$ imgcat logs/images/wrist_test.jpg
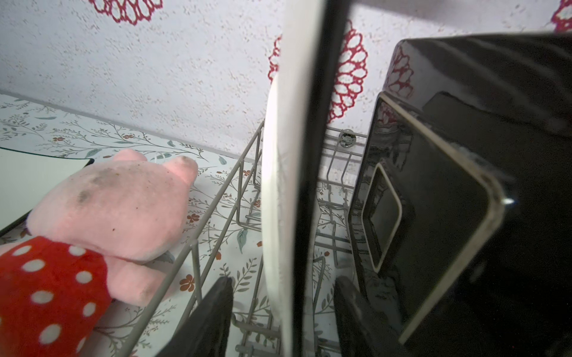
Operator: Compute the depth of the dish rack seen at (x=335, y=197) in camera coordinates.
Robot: approximately 0.349 m
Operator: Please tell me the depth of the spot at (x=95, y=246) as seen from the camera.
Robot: approximately 0.145 m
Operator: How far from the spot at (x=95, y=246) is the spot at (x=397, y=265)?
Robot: approximately 0.206 m
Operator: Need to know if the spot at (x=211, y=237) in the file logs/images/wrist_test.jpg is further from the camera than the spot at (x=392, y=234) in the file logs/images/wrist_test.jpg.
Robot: yes
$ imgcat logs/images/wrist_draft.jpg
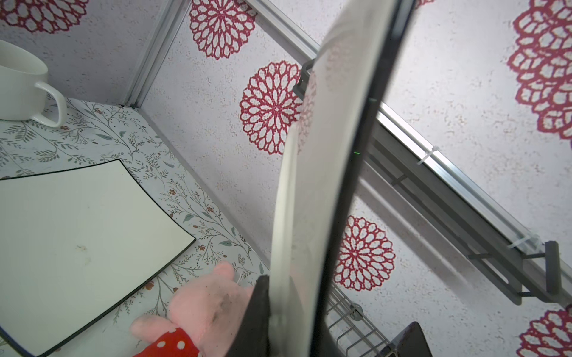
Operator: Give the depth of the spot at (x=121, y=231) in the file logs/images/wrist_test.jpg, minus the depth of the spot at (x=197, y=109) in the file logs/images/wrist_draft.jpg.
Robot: -0.419 m
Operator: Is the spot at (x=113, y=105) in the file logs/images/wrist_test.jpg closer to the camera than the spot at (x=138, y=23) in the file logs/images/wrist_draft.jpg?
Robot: yes
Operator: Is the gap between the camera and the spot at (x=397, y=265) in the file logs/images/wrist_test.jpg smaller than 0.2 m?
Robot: yes
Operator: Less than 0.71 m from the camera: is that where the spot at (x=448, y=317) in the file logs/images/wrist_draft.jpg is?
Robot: yes
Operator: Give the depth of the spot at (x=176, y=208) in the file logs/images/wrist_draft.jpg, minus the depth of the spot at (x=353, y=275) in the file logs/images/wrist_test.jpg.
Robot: 0.208 m
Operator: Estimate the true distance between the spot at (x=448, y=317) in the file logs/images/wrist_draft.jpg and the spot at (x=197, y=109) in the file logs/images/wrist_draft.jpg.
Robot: approximately 0.764 m
